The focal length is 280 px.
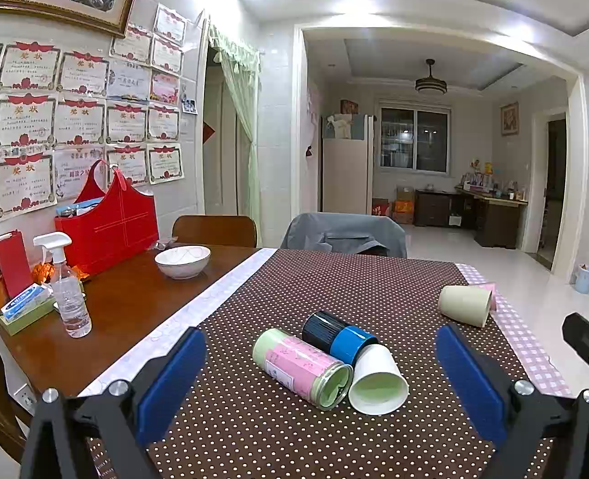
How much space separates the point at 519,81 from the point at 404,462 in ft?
14.856

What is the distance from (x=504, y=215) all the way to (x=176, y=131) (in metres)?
4.012

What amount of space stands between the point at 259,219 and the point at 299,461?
2461mm

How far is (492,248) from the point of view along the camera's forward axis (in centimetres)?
324.9

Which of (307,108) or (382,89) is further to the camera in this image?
(382,89)

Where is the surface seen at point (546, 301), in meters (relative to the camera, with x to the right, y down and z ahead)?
(2.269, 0.548, 1.715)

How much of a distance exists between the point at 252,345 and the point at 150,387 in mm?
402

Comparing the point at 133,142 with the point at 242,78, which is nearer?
the point at 133,142

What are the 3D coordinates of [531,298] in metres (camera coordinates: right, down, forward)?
(2.127, 0.520, 1.816)

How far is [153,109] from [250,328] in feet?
4.087

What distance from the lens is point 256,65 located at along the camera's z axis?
2243mm

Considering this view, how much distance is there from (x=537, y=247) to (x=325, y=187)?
11.080ft

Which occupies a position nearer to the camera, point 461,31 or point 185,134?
point 185,134

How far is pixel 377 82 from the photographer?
13.737 feet

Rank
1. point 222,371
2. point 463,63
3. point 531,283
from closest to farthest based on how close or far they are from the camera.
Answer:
1. point 222,371
2. point 531,283
3. point 463,63

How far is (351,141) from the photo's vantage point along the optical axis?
3.747 m

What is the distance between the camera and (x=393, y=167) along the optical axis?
15.643ft

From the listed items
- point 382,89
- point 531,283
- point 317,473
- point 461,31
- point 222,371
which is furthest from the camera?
point 382,89

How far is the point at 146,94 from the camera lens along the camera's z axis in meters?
1.109

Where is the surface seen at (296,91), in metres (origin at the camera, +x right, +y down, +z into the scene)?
(-0.010, -1.364, 2.334)

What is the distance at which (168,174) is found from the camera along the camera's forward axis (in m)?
1.386

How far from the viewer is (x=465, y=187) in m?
4.225

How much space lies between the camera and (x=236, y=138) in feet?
7.956
